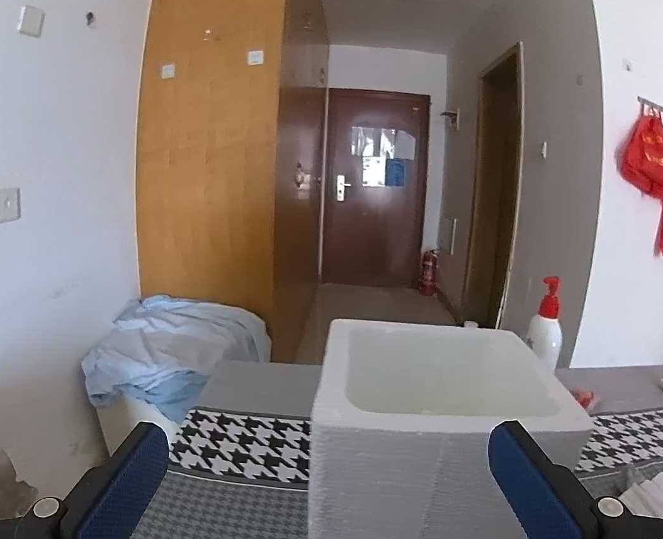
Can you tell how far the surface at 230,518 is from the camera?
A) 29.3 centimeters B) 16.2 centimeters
A)
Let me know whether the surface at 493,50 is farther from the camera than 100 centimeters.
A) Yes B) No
A)
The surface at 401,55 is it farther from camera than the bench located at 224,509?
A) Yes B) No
A)
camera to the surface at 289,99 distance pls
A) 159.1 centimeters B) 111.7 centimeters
A)
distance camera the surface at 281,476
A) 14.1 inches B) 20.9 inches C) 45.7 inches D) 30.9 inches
A)
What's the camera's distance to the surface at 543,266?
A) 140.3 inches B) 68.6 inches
B)
